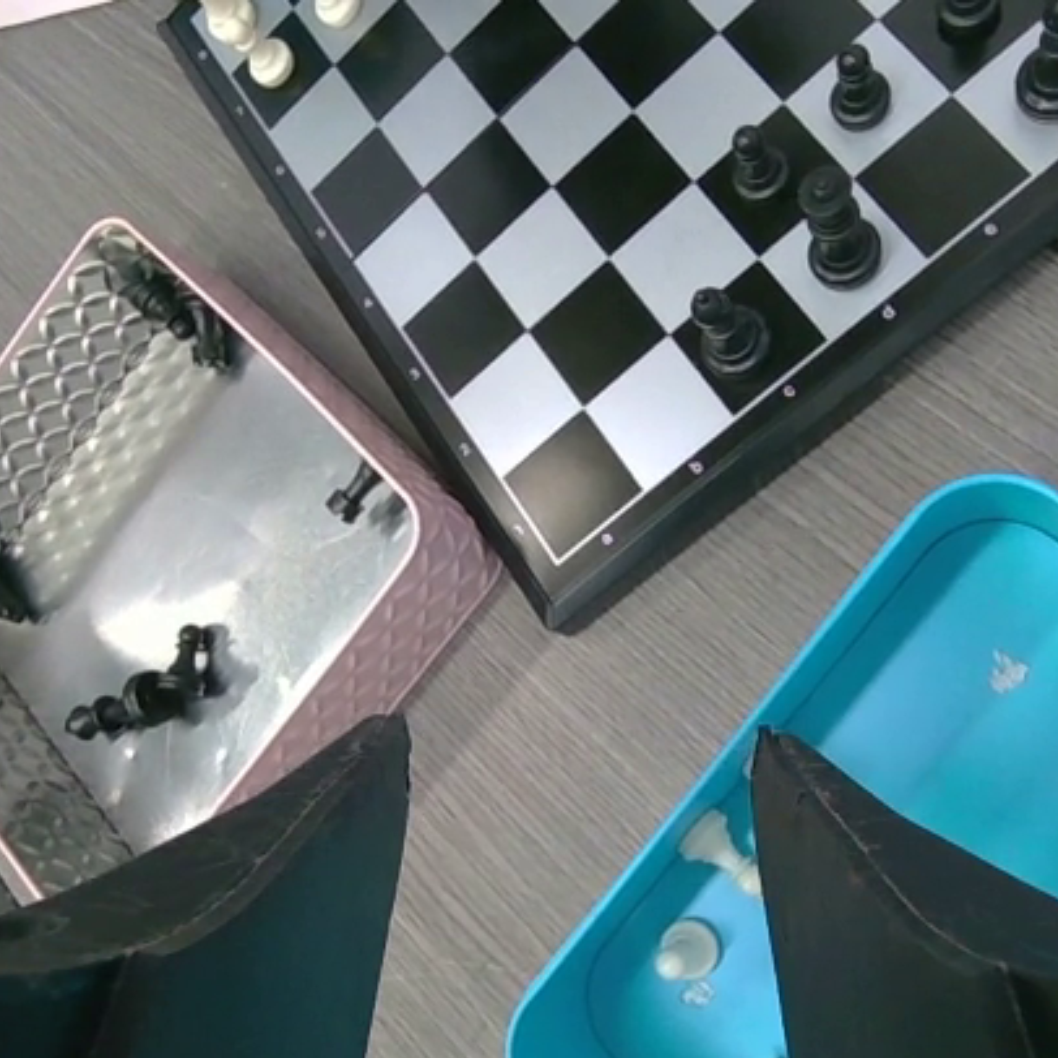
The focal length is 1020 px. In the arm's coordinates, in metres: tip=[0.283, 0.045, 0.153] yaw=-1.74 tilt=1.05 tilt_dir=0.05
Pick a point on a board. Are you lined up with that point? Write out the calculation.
Board: at (496, 170)
Spot straight below the gripper: (712, 755)
Error right in the picture ≈ -0.076 m
Error up in the picture ≈ 0.178 m
Picture right, in the arm's axes = (cos(yaw), sin(yaw)) = (cos(-1.74), sin(-1.74)) = (-0.168, -0.986)
Picture up, in the arm's axes = (-sin(yaw), cos(yaw)) = (0.986, -0.168)
Move = error right × picture right + error up × picture up = -0.076 × (-0.168, -0.986) + 0.178 × (0.986, -0.168) = (0.188, 0.045) m
Goal = tip + move = (0.283, 0.045) + (0.188, 0.045) = (0.471, 0.090) m
Length of the move = √(0.188² + 0.045²) = 0.193 m
Lined up (within 0.02 m)? 0.193 ≥ 0.02, so no
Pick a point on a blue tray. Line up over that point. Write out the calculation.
Blue tray: at (1017, 676)
Spot straight below the gripper: (712, 755)
Error right in the picture ≈ 0.066 m
Error up in the picture ≈ 0.020 m
Picture right, in the arm's axes = (cos(yaw), sin(yaw)) = (cos(-1.74), sin(-1.74)) = (-0.168, -0.986)
Picture up, in the arm's axes = (-sin(yaw), cos(yaw)) = (0.986, -0.168)
Move = error right × picture right + error up × picture up = 0.066 × (-0.168, -0.986) + 0.020 × (0.986, -0.168) = (0.009, -0.068) m
Goal = tip + move = (0.283, 0.045) + (0.009, -0.068) = (0.292, -0.023) m
Length of the move = √(0.009² + (-0.068)²) = 0.069 m
Lined up already (within 0.02 m)? 0.069 ≥ 0.02, so no
